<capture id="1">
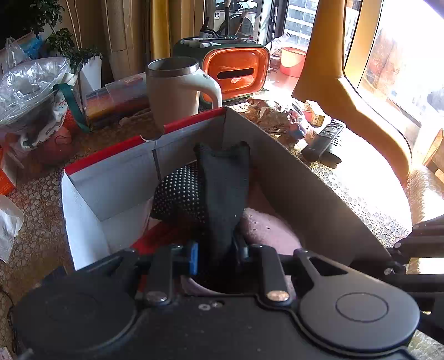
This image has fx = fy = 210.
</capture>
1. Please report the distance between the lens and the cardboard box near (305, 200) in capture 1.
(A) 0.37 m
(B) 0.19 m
(B) 0.19 m
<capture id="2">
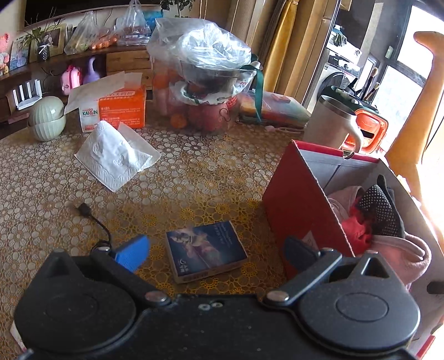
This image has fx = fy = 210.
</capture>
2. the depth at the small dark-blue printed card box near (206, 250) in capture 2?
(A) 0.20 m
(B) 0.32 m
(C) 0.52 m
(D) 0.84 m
(A) 0.20 m
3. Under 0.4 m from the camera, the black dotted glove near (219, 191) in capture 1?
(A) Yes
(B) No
(A) Yes
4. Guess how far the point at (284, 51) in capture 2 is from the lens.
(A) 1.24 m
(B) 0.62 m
(A) 1.24 m
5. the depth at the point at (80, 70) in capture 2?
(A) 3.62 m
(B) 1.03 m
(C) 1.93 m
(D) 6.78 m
(B) 1.03 m
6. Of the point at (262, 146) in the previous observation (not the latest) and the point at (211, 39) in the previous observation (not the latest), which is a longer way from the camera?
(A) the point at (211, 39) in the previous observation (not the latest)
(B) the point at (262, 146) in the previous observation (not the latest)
(A) the point at (211, 39) in the previous observation (not the latest)
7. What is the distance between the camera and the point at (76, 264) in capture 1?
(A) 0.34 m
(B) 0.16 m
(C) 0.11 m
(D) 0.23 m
(C) 0.11 m
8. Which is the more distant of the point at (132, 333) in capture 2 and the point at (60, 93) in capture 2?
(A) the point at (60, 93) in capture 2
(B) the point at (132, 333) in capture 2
(A) the point at (60, 93) in capture 2
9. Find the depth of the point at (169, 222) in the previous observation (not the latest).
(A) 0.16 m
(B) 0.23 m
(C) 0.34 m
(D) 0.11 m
(A) 0.16 m
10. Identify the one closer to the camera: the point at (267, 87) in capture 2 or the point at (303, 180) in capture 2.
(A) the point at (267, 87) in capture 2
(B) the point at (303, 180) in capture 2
(B) the point at (303, 180) in capture 2
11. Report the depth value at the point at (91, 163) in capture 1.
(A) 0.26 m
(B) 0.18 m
(B) 0.18 m
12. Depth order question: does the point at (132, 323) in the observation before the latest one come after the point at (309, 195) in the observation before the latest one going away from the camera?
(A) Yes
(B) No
(B) No
